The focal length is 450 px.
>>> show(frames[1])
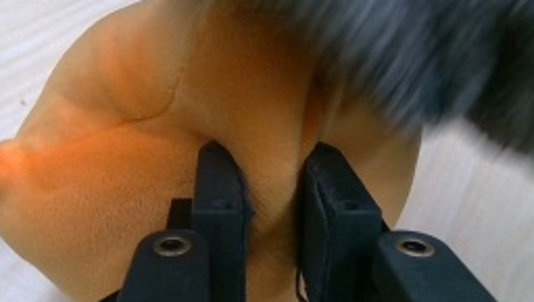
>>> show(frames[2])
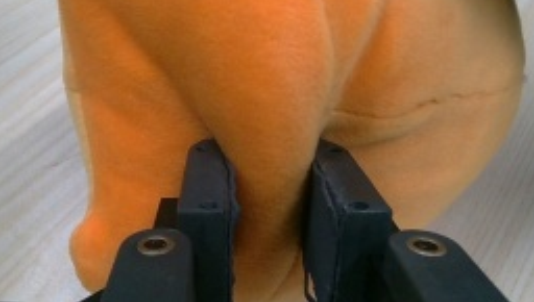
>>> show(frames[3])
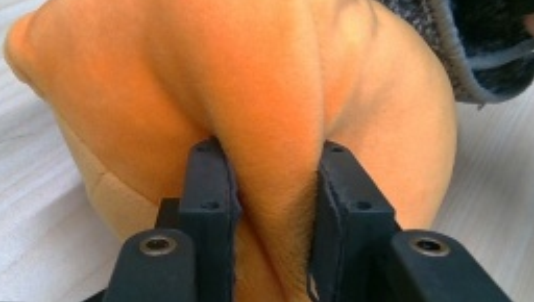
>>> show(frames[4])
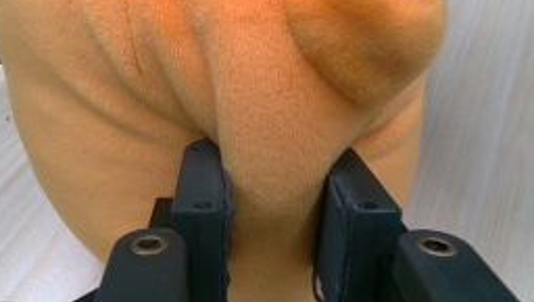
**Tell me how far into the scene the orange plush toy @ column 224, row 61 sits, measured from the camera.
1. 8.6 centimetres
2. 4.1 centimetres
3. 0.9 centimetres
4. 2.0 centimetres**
1

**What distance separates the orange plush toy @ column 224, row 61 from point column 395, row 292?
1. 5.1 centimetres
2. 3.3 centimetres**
1

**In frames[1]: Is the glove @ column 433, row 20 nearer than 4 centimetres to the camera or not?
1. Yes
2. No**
2

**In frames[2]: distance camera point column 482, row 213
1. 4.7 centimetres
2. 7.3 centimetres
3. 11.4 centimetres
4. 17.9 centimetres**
4

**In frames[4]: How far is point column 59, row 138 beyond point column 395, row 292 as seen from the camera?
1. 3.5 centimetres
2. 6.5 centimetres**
1

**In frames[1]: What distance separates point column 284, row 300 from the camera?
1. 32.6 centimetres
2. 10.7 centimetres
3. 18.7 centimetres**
2

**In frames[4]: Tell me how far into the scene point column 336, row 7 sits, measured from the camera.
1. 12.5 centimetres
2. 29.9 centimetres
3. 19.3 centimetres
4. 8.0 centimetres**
4

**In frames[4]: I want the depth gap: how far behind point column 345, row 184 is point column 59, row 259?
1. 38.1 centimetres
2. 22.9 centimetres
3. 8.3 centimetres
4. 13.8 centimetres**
3

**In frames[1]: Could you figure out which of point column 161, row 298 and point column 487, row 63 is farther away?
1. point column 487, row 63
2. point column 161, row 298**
1

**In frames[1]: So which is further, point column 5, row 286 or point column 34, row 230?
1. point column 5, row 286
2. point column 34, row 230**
1

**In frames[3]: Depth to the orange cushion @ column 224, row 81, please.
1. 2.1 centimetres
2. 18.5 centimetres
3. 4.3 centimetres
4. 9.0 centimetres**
4

